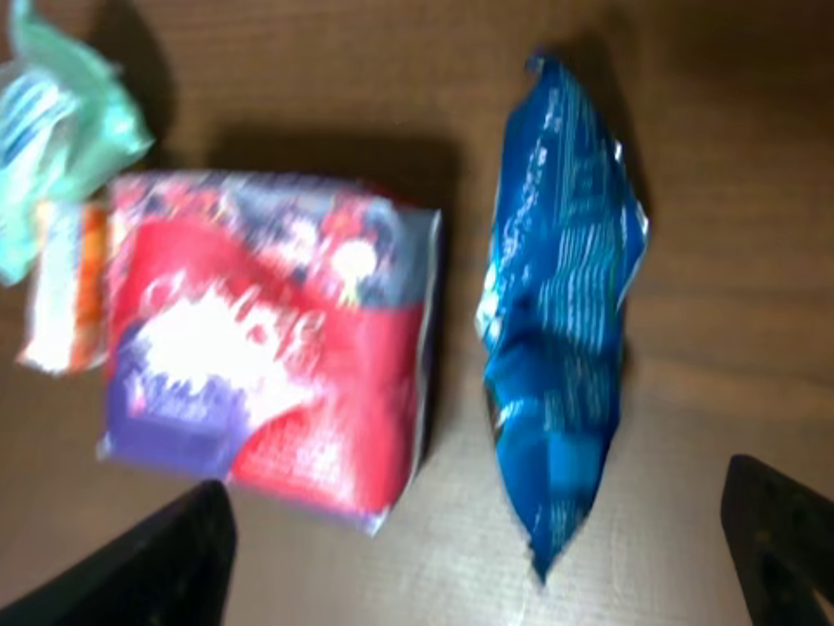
Operator: Would shifting the gripper to the left, as the camera sees it, shrink its sideways misalignment with the green packet seen at 52,133?
Robot: yes
Operator: If the purple-blue Carefree package seen at 569,233 stays put and the red-and-purple package seen at 271,268 is nudged sideways toward it, is the red-and-purple package seen at 271,268 nudged right or left?
Robot: right
Operator: Sweeping the purple-blue Carefree package seen at 569,233 farther from the green packet seen at 52,133: fingers go on which side of the purple-blue Carefree package seen at 569,233, right or left, in the camera view?
Robot: left
